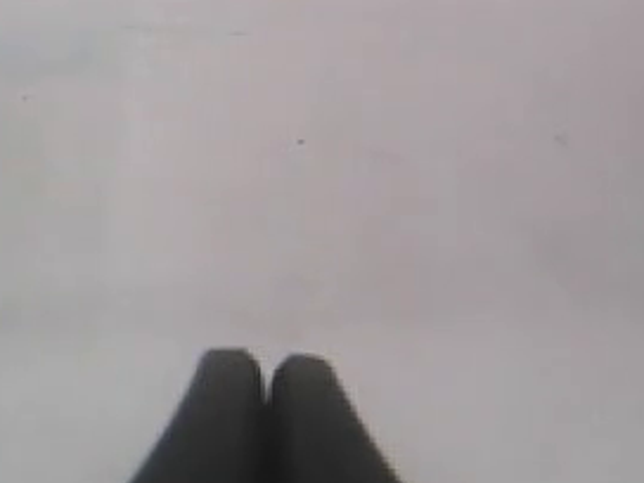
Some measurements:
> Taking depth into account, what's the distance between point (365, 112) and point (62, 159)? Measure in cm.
Roughly 12.1 centimetres in a straight line.
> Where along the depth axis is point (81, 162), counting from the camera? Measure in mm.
Close to 433 millimetres.
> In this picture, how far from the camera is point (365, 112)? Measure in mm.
About 465 millimetres.
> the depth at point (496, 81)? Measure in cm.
Around 48.4 centimetres.
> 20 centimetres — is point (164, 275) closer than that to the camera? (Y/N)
N
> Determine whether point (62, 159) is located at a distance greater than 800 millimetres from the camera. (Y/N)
N
